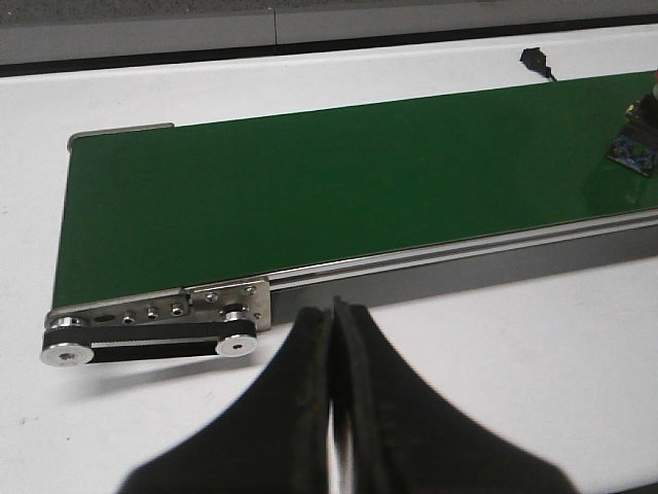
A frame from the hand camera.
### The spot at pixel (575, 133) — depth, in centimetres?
41.3 cm

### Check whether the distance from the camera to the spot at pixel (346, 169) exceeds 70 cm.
no

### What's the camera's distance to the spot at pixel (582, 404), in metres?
0.347 m

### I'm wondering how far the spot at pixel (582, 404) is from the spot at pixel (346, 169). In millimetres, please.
232 mm

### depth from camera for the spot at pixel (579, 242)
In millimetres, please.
427 mm

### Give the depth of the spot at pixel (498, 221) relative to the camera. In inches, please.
13.9 in

